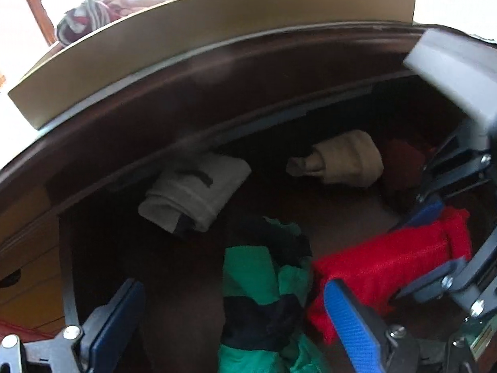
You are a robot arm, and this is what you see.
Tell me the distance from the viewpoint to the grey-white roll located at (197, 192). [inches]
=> approximately 7.8 inches
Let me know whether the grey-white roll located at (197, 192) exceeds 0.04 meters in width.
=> yes
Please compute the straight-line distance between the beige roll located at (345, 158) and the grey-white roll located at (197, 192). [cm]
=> approximately 13.1 centimeters
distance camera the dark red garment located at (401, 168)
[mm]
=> approximately 189 millimeters
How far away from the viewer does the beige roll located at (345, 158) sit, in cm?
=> approximately 19.5 centimeters
